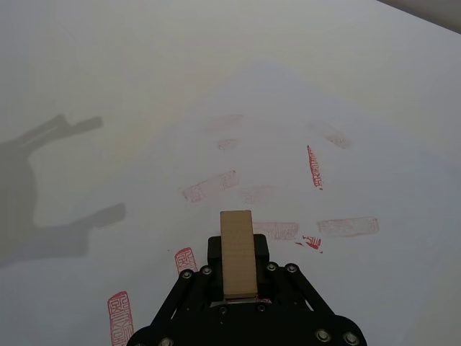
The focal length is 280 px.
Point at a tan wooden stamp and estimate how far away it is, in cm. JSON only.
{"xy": [237, 229], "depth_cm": 16.2}
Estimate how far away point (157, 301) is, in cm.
16.6
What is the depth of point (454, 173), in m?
0.197
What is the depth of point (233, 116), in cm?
22.2
